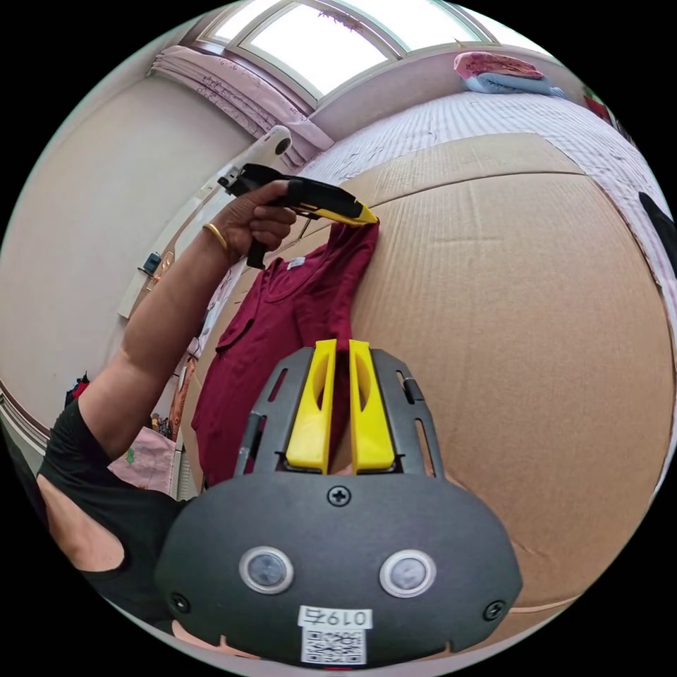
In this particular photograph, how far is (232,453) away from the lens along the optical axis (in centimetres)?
50.5

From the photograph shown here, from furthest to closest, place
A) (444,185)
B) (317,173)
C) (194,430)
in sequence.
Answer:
(317,173)
(194,430)
(444,185)

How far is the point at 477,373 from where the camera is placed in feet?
0.72

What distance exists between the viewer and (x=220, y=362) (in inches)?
33.20

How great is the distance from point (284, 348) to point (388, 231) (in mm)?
430

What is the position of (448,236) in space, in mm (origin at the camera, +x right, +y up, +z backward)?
(227, 225, -332)

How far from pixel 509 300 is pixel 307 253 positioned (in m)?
0.71

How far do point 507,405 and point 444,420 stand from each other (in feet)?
0.28

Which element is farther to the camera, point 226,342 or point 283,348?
point 226,342

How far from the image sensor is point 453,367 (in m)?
0.24

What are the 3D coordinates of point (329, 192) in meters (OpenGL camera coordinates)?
(-0.021, 0.339, -0.359)

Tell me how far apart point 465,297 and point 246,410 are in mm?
623

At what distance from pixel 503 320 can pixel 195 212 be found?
337.3 centimetres

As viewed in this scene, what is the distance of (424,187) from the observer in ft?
1.46

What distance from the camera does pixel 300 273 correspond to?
0.67 m

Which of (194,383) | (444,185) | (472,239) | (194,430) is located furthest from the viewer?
(194,383)

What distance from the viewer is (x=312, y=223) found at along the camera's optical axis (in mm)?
856

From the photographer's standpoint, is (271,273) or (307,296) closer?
(307,296)

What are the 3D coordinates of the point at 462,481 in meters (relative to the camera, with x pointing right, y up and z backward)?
(0.151, -0.165, -0.176)

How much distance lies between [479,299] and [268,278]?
0.85 m

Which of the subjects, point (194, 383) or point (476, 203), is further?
point (194, 383)

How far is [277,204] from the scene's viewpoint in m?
0.35

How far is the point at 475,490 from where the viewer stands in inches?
6.33
